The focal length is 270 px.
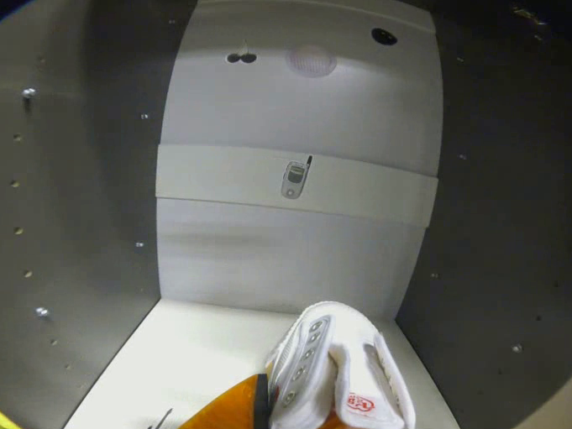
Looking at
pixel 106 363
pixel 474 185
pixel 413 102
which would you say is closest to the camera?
pixel 106 363

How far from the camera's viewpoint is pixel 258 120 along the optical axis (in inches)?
11.75

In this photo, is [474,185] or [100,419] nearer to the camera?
[100,419]

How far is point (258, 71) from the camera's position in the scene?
288 millimetres

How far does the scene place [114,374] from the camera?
180mm

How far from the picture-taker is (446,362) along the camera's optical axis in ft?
0.669

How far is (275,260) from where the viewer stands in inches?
12.97

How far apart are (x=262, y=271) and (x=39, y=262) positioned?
0.829ft

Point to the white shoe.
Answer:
[340,364]

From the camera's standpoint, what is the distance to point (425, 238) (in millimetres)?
320

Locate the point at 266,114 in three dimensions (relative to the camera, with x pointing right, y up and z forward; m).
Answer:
(-0.021, 0.133, 0.298)

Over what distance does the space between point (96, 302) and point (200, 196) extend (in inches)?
7.03

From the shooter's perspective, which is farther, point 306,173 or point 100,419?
point 306,173

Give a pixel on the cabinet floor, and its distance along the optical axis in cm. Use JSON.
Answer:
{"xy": [185, 356], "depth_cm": 23.0}

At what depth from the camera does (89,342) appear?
16.9 centimetres

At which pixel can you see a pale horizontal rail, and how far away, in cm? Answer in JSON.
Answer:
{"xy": [343, 188], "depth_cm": 31.2}

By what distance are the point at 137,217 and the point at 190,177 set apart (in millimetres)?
81

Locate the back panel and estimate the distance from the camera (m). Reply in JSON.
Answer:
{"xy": [294, 104], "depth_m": 0.296}

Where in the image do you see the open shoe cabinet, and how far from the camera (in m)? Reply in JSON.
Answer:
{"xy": [67, 196], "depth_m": 0.155}

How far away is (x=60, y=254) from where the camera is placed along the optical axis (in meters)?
0.149

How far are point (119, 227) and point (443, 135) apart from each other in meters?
0.389

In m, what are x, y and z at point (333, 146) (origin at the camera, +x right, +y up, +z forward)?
(0.053, 0.091, 0.305)
